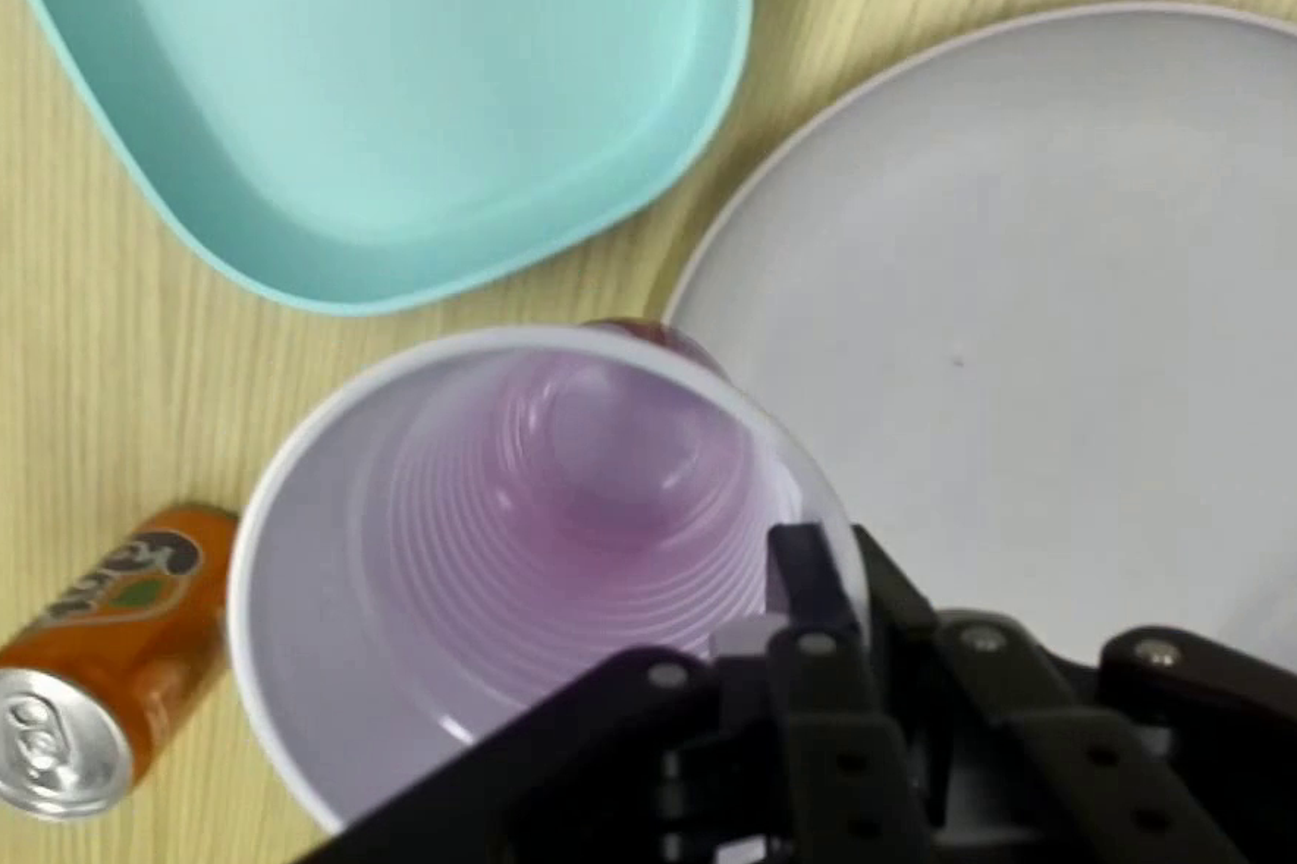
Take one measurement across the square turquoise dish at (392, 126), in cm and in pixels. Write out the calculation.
Real size ≈ 16.5 cm
Edge pixels: (112, 140), (707, 140)
Size in the image = 707 - 112 = 595 px
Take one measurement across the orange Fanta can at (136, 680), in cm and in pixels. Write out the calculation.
Real size ≈ 5.4 cm
Edge pixels: (62, 596), (178, 728)
Size in the image = √((178 - 62)² + (728 - 596)²) = 176 px
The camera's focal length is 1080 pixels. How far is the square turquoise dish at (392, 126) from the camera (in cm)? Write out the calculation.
Distance from the camera = focal length · real size / size in the image = 1080 · 16.5 / 595 = 29.9 cm
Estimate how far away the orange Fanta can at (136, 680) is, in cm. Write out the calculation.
Distance from the camera = focal length · real size / size in the image = 1080 · 5.4 / 176 = 33.1 cm
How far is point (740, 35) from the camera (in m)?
0.275
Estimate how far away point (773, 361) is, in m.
0.343
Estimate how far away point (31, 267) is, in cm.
36.1
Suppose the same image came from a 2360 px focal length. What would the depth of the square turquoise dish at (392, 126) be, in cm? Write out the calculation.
Distance from the camera = focal length · real size / size in the image = 2360 · 16.5 / 595 = 65.4 cm
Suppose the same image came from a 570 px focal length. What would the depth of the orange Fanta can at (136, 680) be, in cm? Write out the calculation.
Distance from the camera = focal length · real size / size in the image = 570 · 5.4 / 176 = 17.5 cm
